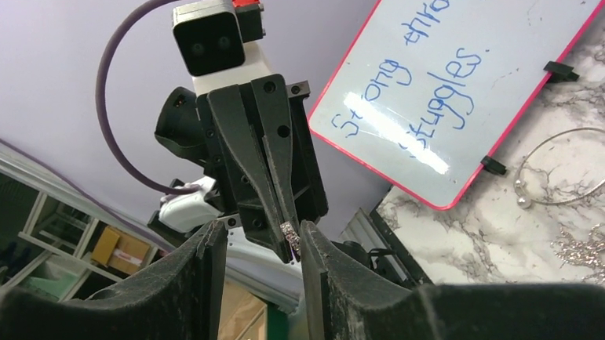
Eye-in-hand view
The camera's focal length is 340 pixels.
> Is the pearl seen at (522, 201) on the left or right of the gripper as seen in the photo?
right
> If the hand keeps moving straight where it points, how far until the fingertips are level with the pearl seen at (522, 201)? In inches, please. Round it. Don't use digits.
seven inches
